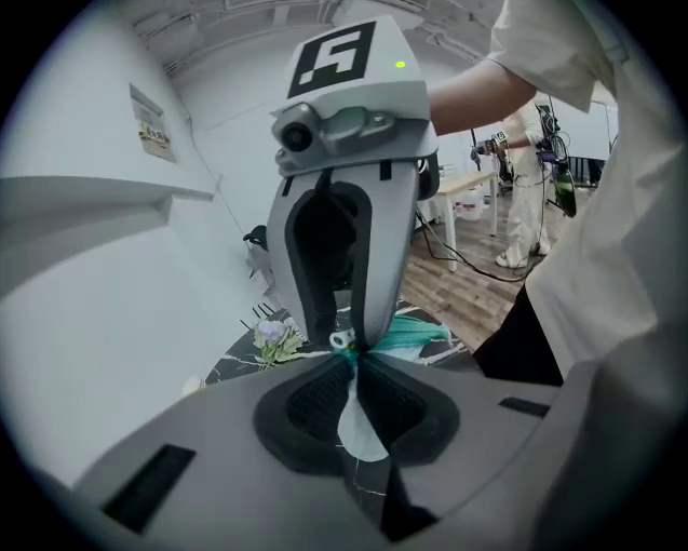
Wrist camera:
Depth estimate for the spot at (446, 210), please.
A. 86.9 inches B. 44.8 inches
B. 44.8 inches
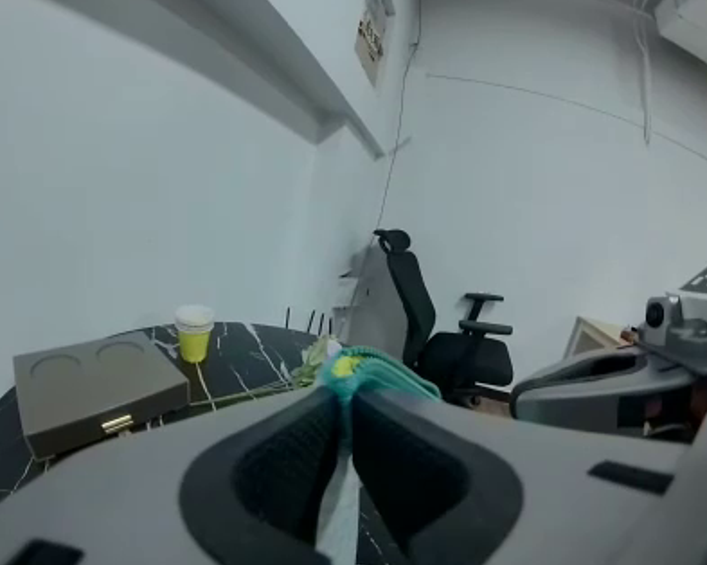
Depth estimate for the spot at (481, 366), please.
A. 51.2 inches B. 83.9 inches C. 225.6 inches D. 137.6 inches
A. 51.2 inches
